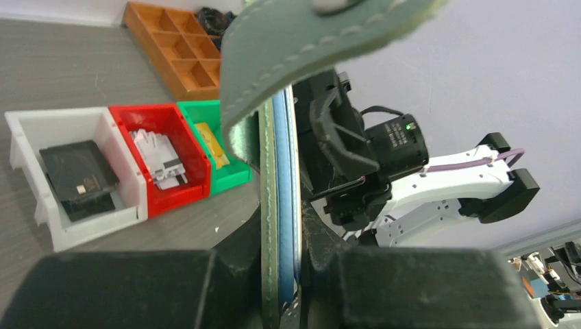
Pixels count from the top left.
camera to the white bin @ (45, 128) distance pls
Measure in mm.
401mm

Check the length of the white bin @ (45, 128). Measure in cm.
18.3cm

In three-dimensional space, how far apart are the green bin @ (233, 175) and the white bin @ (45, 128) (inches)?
11.7in

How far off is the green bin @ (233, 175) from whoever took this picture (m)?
0.586m

